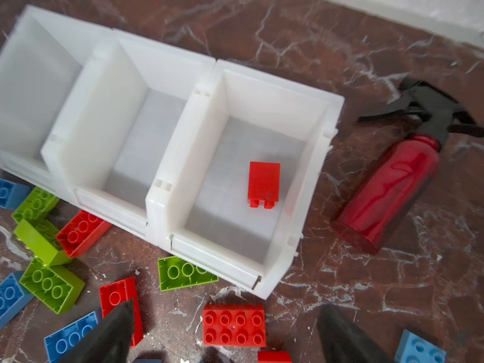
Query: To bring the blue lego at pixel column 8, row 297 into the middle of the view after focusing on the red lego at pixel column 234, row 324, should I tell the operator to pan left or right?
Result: Left.
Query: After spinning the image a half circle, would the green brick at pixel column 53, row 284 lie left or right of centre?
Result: Right.
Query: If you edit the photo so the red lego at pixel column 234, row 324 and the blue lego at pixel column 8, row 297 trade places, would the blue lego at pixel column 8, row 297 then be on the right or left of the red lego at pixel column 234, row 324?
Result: Right.
